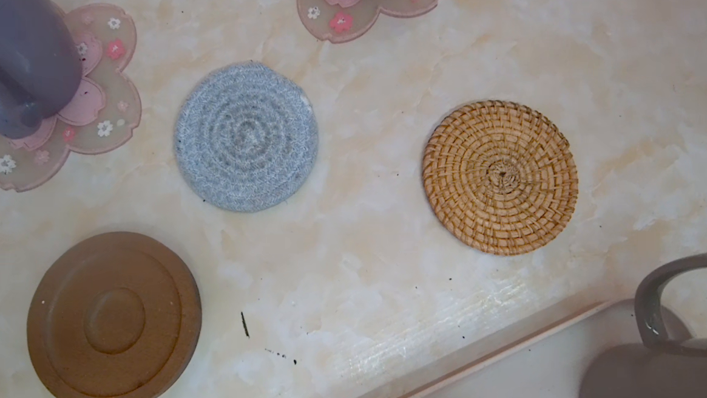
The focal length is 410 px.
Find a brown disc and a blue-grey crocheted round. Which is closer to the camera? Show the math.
Brown disc: at (113, 317), depth ≈ 26.7 cm
Blue-grey crocheted round: at (247, 124), depth ≈ 29.6 cm
Compare the depths: 26.7 < 29.6
Closer: brown disc
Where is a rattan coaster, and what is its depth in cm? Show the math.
Position in the image: (497, 157)
Edge pixels: (423, 178), (576, 178)
Apparent span = 576 − 423 = 153 px
Actual span ≈ 10.7 cm
Distance = focal length × actual span / apparent span = 410 × 10.7 / 153 = 28.7 cm
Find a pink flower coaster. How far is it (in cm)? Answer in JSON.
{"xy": [340, 3], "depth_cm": 32.3}
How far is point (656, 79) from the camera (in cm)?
30.5
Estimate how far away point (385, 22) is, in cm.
32.0
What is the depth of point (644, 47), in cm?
31.1
